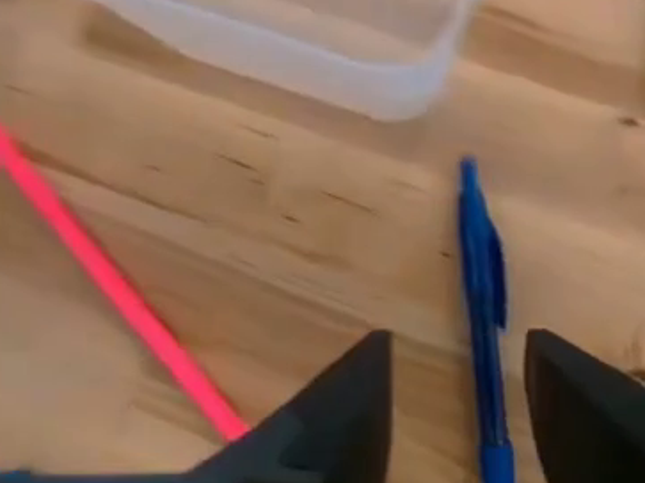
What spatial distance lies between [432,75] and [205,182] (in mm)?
92

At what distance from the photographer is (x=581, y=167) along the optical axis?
0.624 feet

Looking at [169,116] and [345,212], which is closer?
[345,212]

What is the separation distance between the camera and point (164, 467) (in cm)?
21.2

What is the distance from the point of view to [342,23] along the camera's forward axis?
0.22 m

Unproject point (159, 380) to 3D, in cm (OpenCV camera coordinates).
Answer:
(-5.8, 5.0, 21.7)

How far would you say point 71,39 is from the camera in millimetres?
244

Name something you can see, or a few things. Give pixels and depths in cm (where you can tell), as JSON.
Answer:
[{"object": "clear bin", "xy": [267, 6]}, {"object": "blue pen", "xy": [487, 356], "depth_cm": 18.8}]

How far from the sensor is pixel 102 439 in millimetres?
219

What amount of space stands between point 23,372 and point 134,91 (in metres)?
0.11

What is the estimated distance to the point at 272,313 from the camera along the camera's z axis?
0.21m

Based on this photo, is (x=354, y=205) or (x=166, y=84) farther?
(x=166, y=84)

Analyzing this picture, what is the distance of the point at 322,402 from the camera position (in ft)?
0.25

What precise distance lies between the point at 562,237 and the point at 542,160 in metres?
0.03

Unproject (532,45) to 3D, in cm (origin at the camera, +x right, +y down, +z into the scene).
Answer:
(7.6, -7.1, 20.0)

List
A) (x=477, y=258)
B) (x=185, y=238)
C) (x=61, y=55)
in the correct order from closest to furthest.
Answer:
1. (x=477, y=258)
2. (x=185, y=238)
3. (x=61, y=55)

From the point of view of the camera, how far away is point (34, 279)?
23.4cm

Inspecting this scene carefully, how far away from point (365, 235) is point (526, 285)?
0.194 ft
